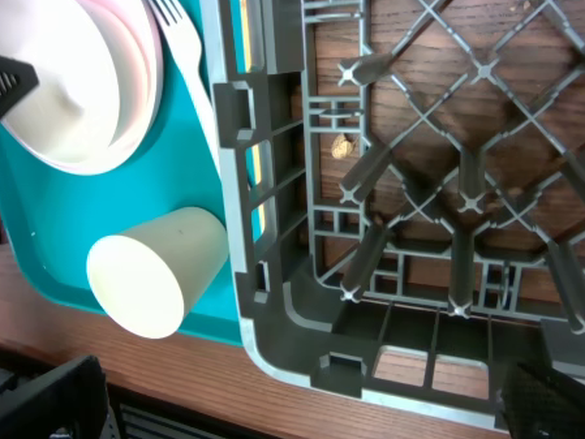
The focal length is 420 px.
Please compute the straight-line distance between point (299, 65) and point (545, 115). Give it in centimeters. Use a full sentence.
Point (299, 65) and point (545, 115) are 14.1 centimeters apart.
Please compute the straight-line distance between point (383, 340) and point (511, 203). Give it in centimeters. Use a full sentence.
Point (383, 340) and point (511, 203) are 10.8 centimeters apart.
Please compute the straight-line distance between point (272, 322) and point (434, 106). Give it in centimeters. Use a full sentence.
Point (272, 322) and point (434, 106) are 15.3 centimeters apart.
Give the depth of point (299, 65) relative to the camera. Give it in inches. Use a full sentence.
Relative to the camera, point (299, 65) sits at a depth of 9.7 inches.
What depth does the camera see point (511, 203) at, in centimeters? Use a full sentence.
The estimated depth of point (511, 203) from the camera is 22.8 centimeters.
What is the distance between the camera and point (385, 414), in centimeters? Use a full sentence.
Looking through the camera, point (385, 414) is about 35.8 centimeters away.
